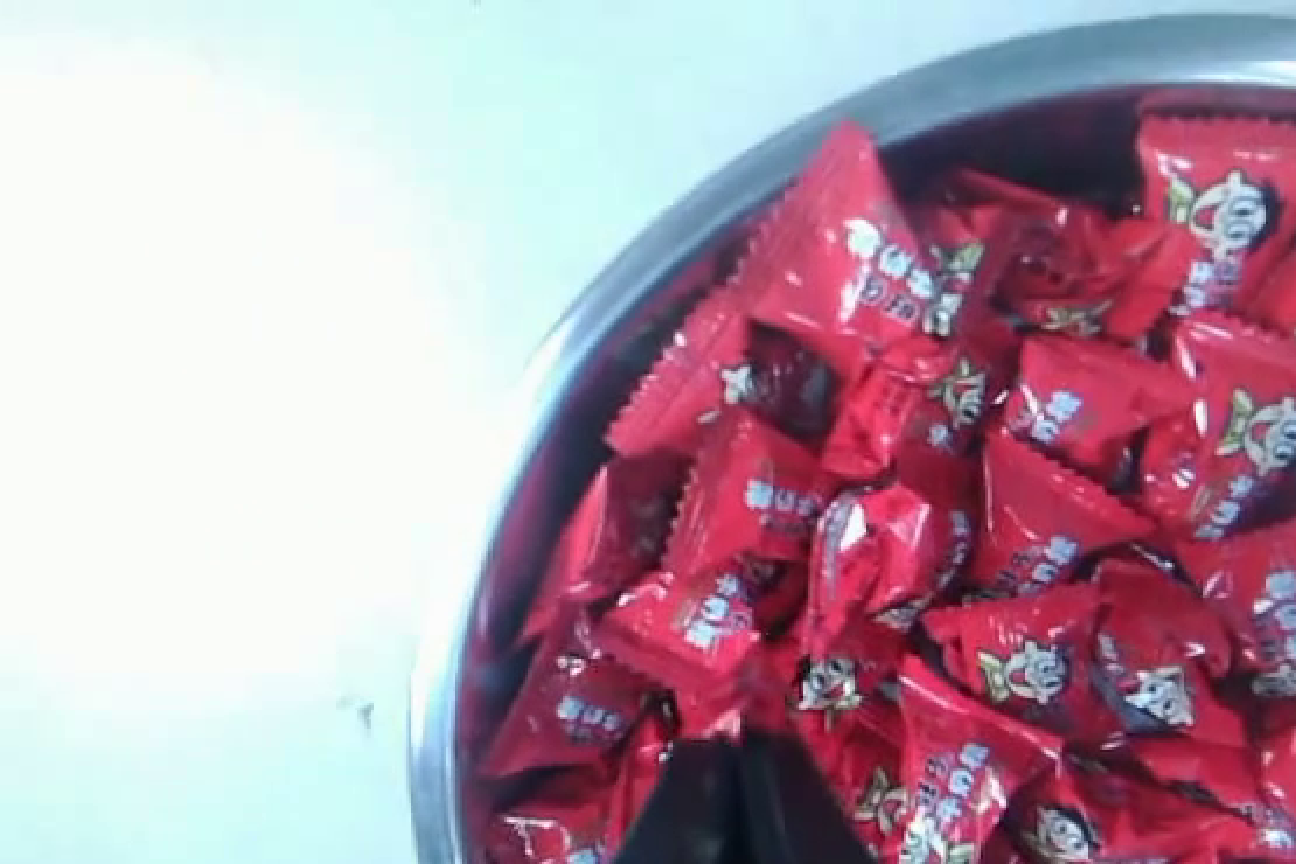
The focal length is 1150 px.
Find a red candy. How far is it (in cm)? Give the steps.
Location: (1238, 180)
Endpoints: (1250, 120), (1250, 295)
Size in the image = 295 - 120 = 175 px
Actual size ~ 2.7 cm
Depth = focal length * actual size / size in the image = 1150 * 2.7 / 175 = 17.7 cm
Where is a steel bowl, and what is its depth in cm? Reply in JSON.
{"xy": [1040, 106], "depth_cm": 16.0}
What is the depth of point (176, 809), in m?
0.245
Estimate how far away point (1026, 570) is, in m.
0.191
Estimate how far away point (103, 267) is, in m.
0.222
